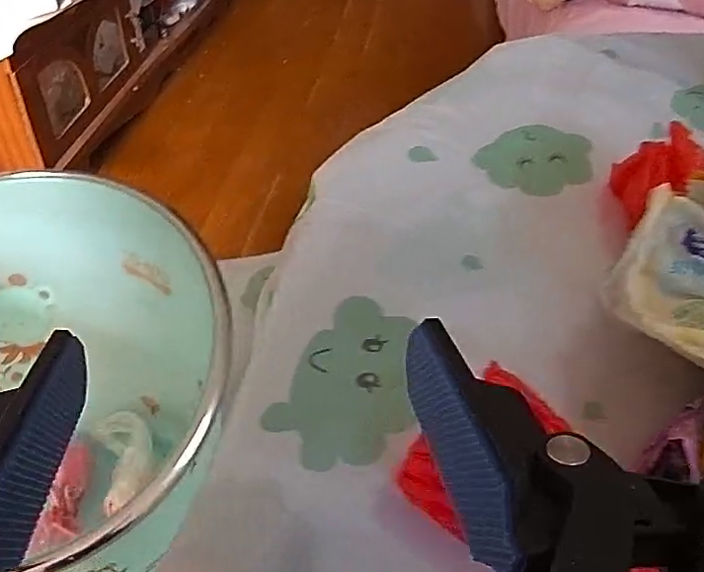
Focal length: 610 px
Operator: Compute the depth of point (393, 484) in camera coordinates. (Unit: cm) Tell me briefly.
Robot: The distance between the lens and point (393, 484) is 17.7 cm.
Operator: Compute the depth of point (356, 168) in camera coordinates. (Unit: cm) Tell me briefly.
Robot: Along the camera's viewing axis, point (356, 168) is 27.8 cm out.
Operator: How far away from the viewer does point (174, 88) sit? (Unit: cm) Answer in a sentence.
Robot: Relative to the camera, point (174, 88) sits at a depth of 146.0 cm.
Operator: How far is point (382, 397) from me, looking through this camera? (Unit: cm) Answer in a sentence.
Robot: From the look of it, point (382, 397) is 19.6 cm from the camera.
Operator: depth from camera for point (1, 109)
(Unit: cm) Tell me briefly.
Robot: In camera coordinates, point (1, 109) has a depth of 93.4 cm.
Operator: What is the true 3D distance from point (174, 88) to point (382, 397)? (Unit: cm) Tell me briefly.
Robot: From point (174, 88) to point (382, 397) it is 144.9 cm.
